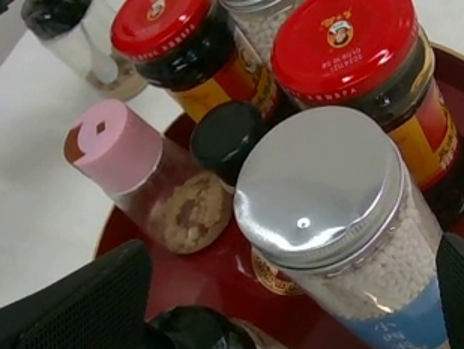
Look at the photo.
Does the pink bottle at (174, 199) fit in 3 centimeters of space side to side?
No
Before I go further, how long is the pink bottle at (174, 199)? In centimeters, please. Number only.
11.5
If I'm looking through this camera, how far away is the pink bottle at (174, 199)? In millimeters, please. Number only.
369
